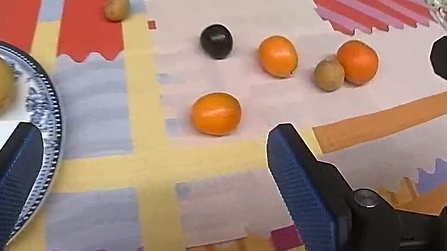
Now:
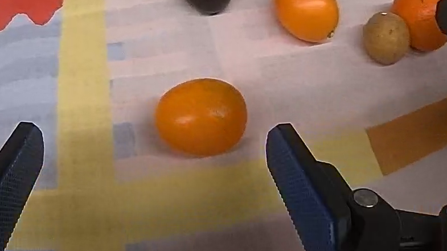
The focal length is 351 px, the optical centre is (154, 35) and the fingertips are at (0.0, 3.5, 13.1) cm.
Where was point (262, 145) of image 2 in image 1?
[258, 135]
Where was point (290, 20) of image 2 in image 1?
[268, 64]
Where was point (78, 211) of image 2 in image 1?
[146, 166]
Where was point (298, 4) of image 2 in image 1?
[273, 54]
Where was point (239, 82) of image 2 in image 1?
[238, 97]
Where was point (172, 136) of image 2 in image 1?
[202, 122]
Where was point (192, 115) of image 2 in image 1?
[212, 112]
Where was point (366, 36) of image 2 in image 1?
[315, 74]
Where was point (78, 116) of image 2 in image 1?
[142, 115]
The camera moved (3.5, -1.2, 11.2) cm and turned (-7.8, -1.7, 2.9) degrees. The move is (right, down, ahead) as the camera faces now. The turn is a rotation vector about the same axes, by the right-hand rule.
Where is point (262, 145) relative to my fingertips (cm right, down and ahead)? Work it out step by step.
Match in image 1: (258, 135)
Lens distortion: large, but it has little effect on this depth
With the camera's turn undone = (258, 135) rotated by (7.8, 1.7, -2.9) degrees = (270, 80)
Shift in y = 80 - 145 = -65 px
Pixels from centre = 80 - 35 = 45 px
Depth = (focal length * move down - pixels from centre * move ahead) / shift = (351 * (-1.2) - 45 * 11.2) / (-65) = (-421.2 - 504) / (-65) = -925.2 / (-65) = 14.2 cm
Right of the camera ≈ 4.7 cm
Down from the camera ≈ 4.8 cm
Offset = (right, down, depth) - fingertips = (4.7, 4.8, 14.2) - (0.0, 3.5, 13.1) = (4.7, 1.3, 1.1) cm
Between the fingers? maybe
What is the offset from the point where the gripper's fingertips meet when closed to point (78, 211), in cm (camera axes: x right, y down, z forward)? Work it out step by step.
Match in image 1: (146, 166)
Lens distortion: too large to triangulate
Depth by eye ≈ 12.3 cm
Right of the camera ≈ -3.0 cm
Down from the camera ≈ 6.9 cm
Offset = (right, down, depth) - fingertips = (-3.0, 6.9, 12.3) - (0.0, 3.5, 13.1) = (-3.0, 3.4, -0.8) cm
Between the fingers? no
